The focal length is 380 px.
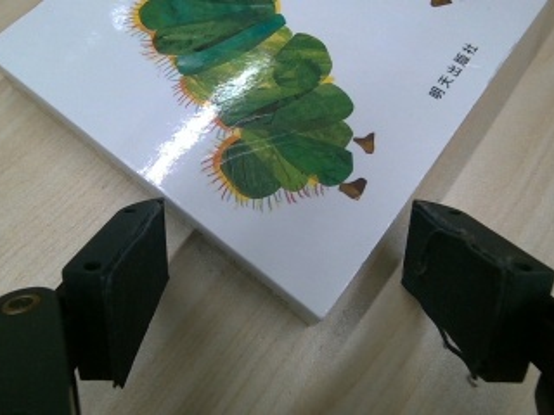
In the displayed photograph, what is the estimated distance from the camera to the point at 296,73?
11.2 cm

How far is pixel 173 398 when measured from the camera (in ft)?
0.307

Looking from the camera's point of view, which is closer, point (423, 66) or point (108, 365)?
point (108, 365)

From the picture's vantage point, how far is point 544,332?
0.068m

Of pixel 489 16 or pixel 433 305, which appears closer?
pixel 433 305

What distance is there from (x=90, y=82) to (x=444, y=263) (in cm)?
11.1

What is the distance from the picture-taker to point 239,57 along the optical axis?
0.371 ft

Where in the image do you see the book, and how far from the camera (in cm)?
(305, 130), 10.3 cm

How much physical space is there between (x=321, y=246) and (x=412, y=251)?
2.3 centimetres

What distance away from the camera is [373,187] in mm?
99

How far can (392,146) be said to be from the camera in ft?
0.339

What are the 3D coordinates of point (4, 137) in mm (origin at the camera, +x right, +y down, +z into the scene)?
(-90, -23, 118)

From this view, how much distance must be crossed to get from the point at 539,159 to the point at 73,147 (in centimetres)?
15.0

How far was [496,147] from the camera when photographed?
0.409 feet

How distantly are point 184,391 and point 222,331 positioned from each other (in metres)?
0.018

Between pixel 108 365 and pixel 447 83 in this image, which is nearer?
pixel 108 365

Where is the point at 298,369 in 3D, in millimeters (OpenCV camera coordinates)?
(5, 42, 98)

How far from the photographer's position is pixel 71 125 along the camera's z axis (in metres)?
0.111
